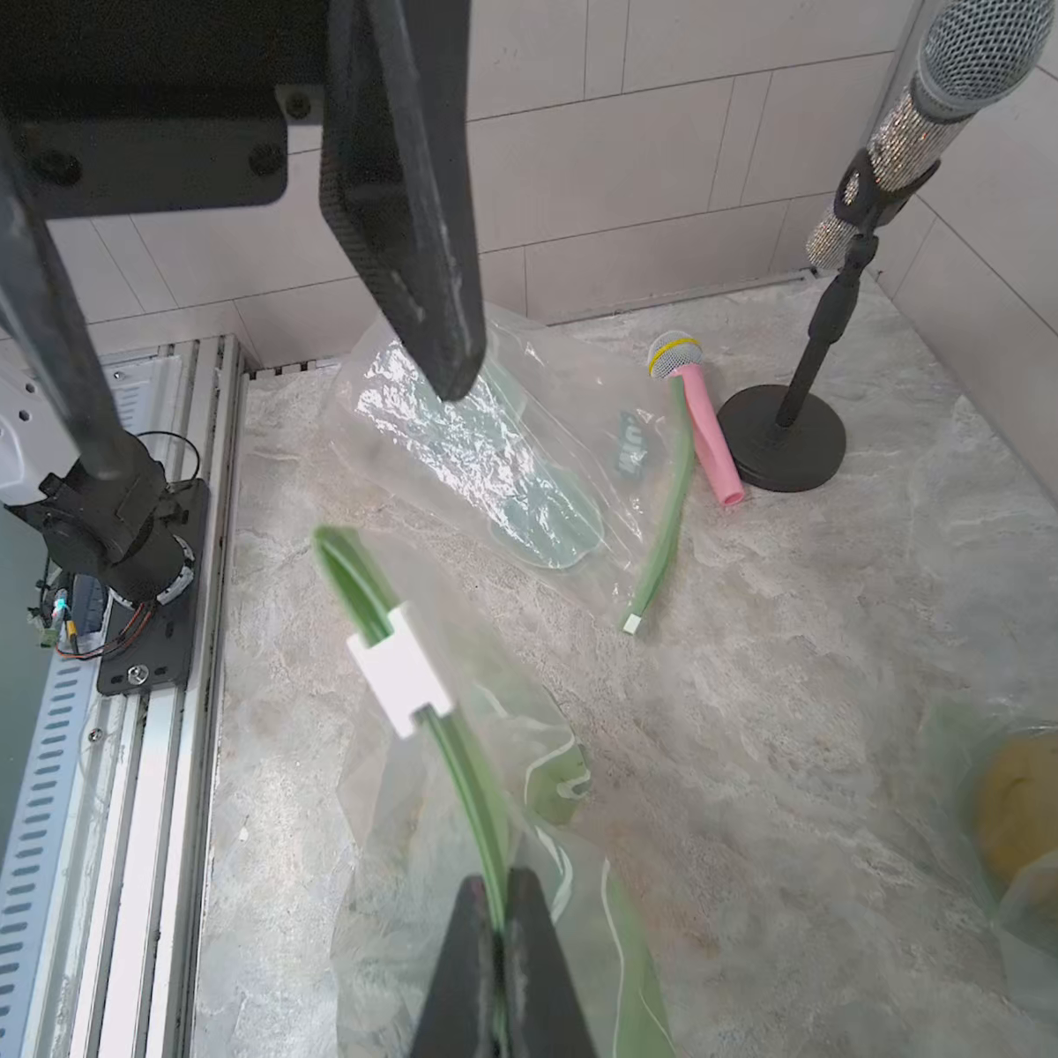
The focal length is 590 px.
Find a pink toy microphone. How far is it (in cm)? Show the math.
Pixel: (675, 354)
Endpoints: (666, 333), (719, 502)
Size in pixels = sqrt((719 - 666)^2 + (502 - 333)^2) = 177 px
Real size: about 16.7 cm
Distance = focal length * real size / size in pixels = 590 * 16.7 / 177 = 55.7 cm
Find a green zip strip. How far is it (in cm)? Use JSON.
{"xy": [664, 548], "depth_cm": 50.6}
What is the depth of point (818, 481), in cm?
52.8
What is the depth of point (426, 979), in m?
0.24
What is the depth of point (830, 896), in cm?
37.4
